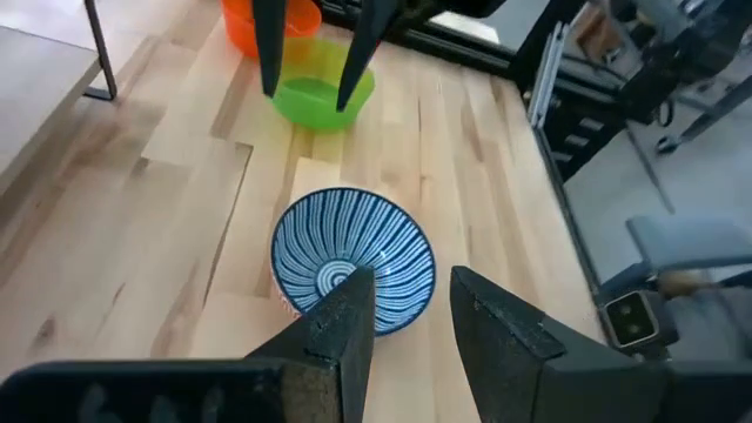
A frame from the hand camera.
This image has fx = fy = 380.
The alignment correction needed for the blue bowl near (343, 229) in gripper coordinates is 4.0 centimetres left and 6.2 centimetres down.
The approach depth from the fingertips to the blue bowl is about 19.4 centimetres.
